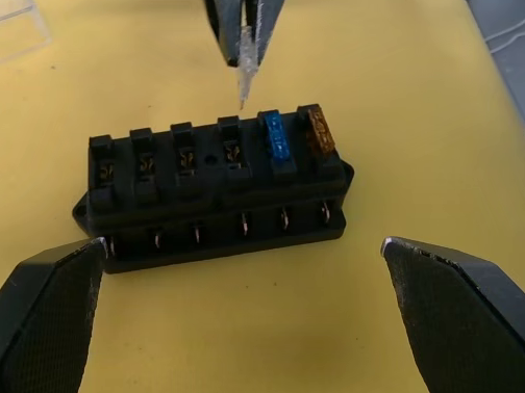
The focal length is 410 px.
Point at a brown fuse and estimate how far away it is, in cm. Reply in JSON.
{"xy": [321, 140], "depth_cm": 13.9}
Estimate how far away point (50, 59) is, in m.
0.226
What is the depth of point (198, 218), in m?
0.137
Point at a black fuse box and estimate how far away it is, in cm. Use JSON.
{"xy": [183, 193], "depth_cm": 13.5}
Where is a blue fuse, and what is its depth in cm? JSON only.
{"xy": [279, 146], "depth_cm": 13.9}
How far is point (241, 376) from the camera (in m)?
0.132
